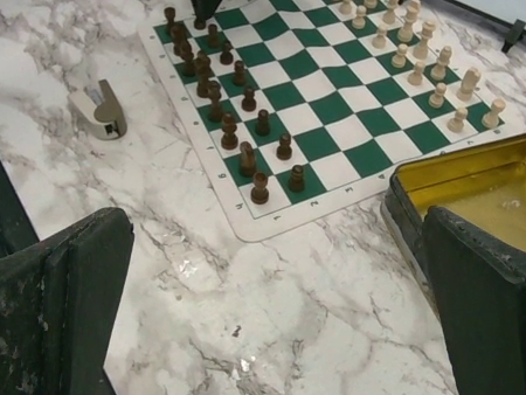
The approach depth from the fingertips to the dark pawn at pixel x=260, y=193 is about 0.19 m.
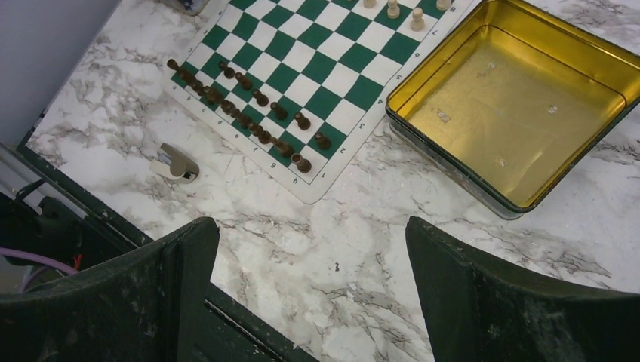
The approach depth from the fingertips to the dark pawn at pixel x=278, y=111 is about 0.26 m.
